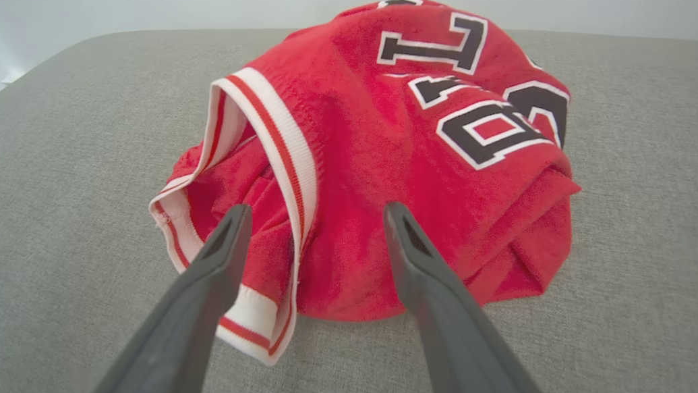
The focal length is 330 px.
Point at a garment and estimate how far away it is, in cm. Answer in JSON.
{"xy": [409, 124], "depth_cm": 14.1}
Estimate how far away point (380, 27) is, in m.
0.15
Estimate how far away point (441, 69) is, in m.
0.16
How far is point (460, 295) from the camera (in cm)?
7.4
